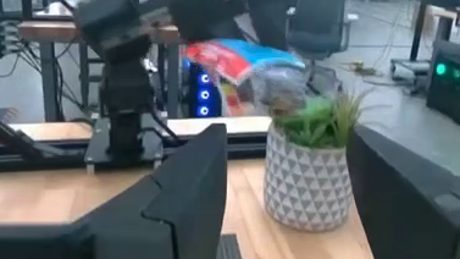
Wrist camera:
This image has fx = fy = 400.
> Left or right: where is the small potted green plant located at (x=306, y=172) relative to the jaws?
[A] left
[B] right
[B] right
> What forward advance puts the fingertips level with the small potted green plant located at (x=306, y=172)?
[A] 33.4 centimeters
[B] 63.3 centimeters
[A] 33.4 centimeters
